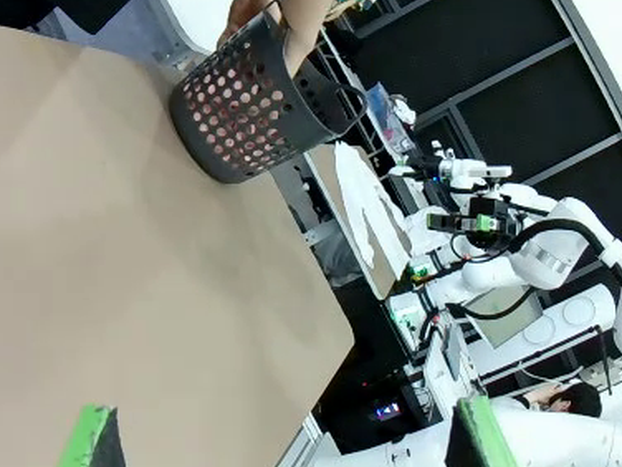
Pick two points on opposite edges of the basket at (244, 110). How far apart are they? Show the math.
True size ≈ 19.7 cm
Opposite edges: (215, 51), (300, 153)
Size in pixels = sqrt((300 - 215)^2 + (153 - 51)^2) = 133 px
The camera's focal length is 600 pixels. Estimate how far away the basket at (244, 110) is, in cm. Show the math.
Distance = focal length * true size / size in pixels = 600 * 19.7 / 133 = 88.9 cm
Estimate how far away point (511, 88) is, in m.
4.376
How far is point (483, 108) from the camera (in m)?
4.487
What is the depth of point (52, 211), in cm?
54.4
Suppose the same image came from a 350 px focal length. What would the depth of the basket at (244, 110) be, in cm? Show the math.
Distance = focal length * true size / size in pixels = 350 * 19.7 / 133 = 51.8 cm
